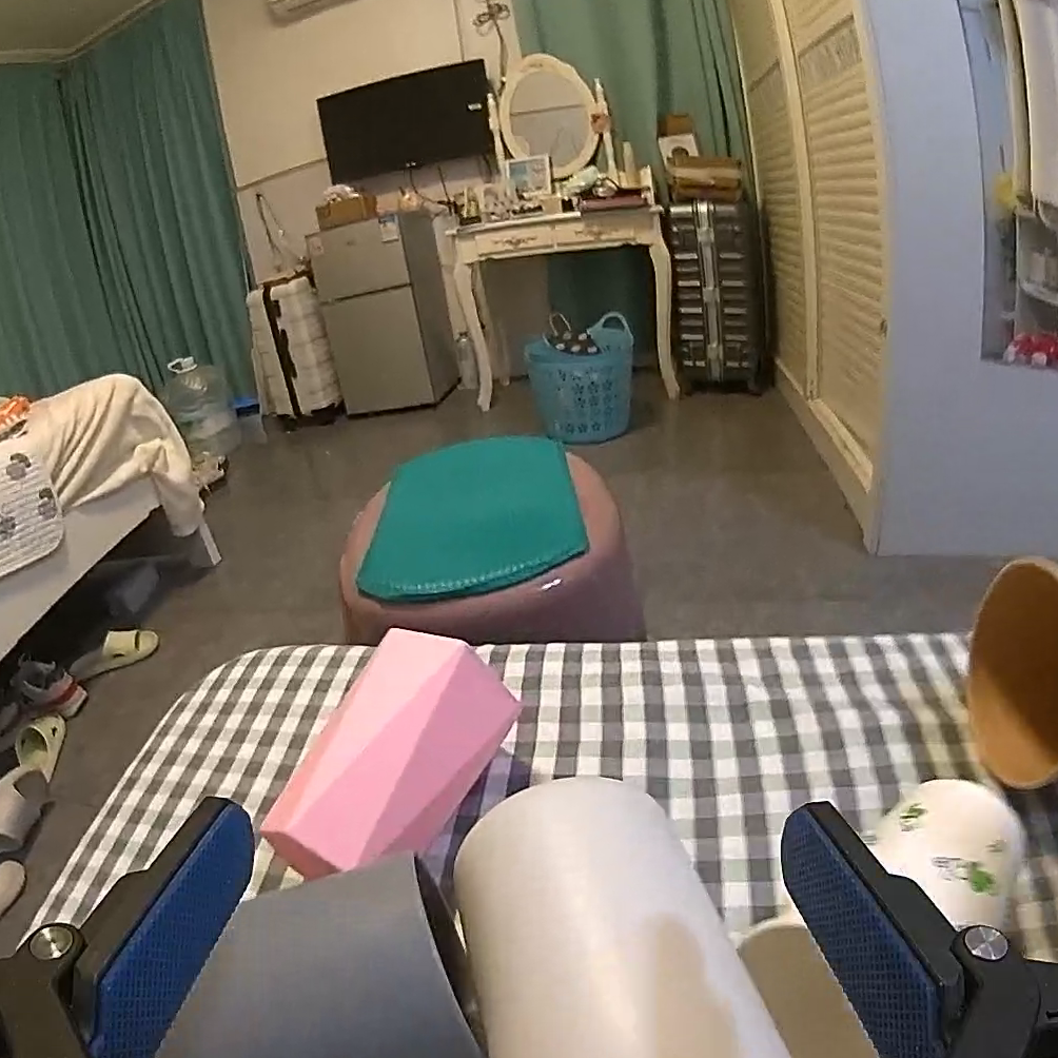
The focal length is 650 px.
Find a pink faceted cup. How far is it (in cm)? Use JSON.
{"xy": [395, 748], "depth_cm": 21.8}
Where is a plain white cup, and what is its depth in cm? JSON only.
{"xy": [612, 965], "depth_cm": 12.8}
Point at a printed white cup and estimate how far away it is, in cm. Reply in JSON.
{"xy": [948, 848], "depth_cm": 13.8}
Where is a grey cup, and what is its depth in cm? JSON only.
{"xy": [318, 997], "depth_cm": 13.2}
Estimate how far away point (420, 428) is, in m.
2.321
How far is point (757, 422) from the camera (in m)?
1.925
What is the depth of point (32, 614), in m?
1.044
